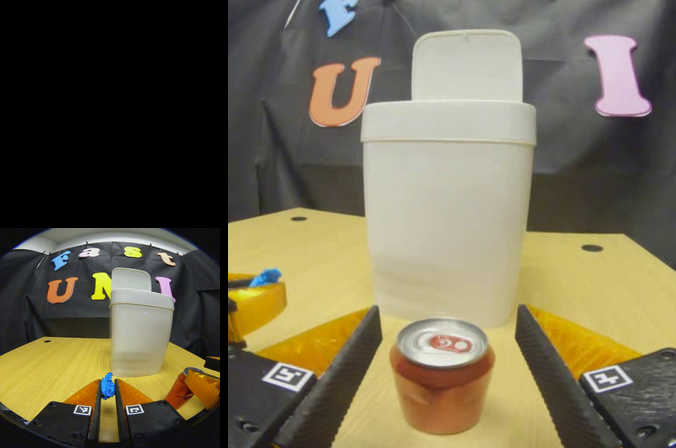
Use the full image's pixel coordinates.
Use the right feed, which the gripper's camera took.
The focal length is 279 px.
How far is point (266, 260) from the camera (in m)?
0.460
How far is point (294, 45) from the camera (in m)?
0.960
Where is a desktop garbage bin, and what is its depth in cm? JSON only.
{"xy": [448, 214], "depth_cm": 28.8}
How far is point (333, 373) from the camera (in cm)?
7.3
